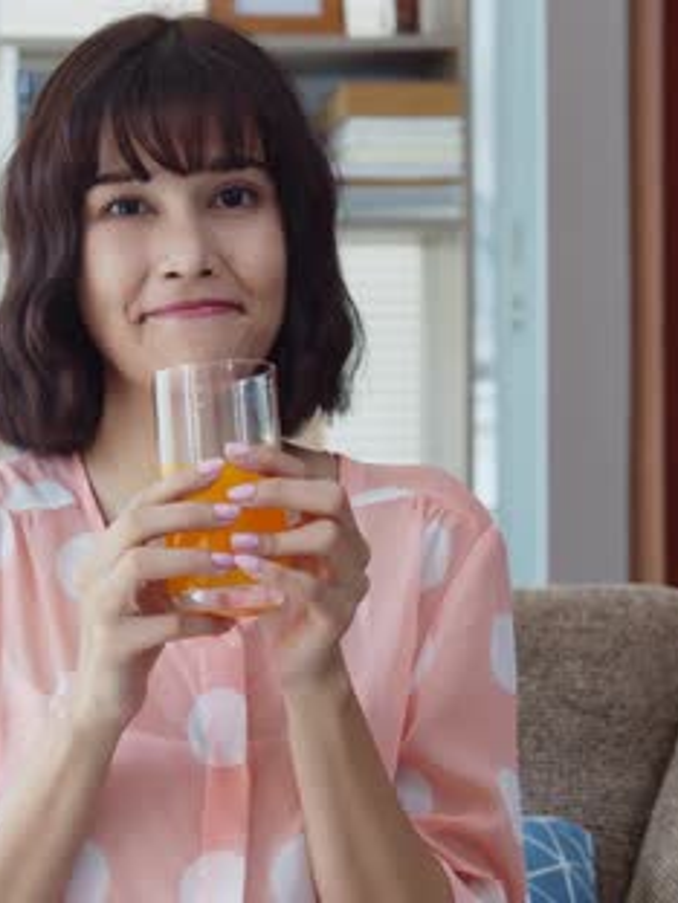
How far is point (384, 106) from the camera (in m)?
3.64
